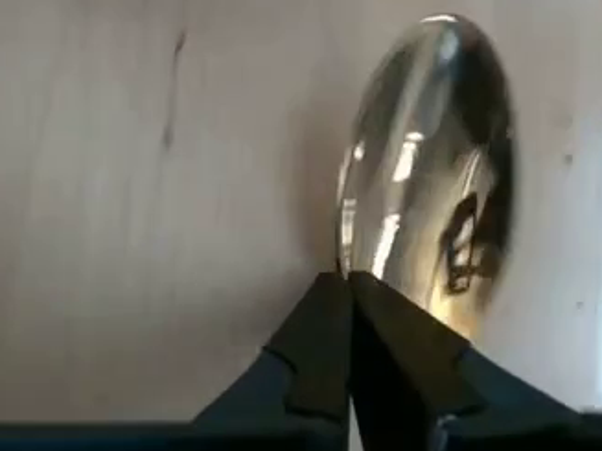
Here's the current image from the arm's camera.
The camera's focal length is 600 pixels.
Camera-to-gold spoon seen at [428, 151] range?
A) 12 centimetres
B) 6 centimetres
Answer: A
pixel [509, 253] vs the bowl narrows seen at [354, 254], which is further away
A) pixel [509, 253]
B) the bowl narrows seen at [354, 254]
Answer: A
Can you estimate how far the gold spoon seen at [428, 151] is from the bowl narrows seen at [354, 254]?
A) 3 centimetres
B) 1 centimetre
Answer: A
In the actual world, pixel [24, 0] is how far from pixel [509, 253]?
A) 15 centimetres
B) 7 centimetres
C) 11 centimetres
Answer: C
